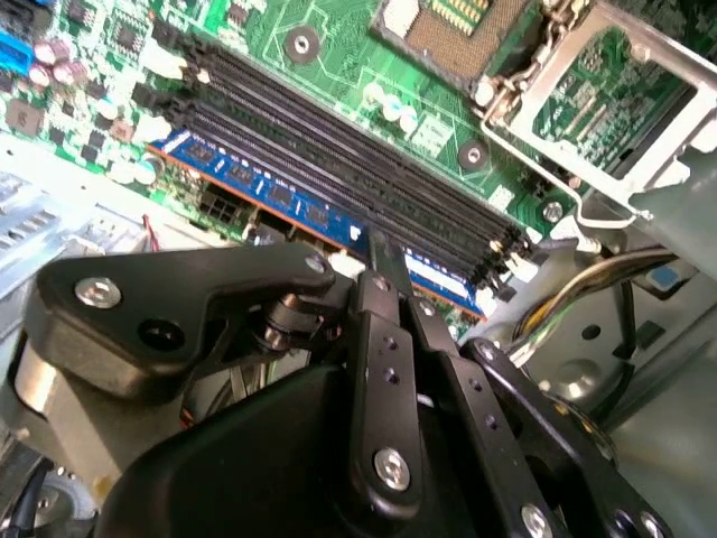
If you measured from the camera, would the spot at pixel 613,167 or the spot at pixel 354,392 be closer?
Looks like the spot at pixel 354,392.

If you measured from the camera, would the spot at pixel 500,437 or the green motherboard located at 337,67 be closer?
Looks like the spot at pixel 500,437.

How far is the spot at pixel 576,68 from where the picture was taken, in mm? No need to be exact.
158 millimeters or so.

does the spot at pixel 615,64 sit further than 210 millimeters away from the lens
(yes/no)
no

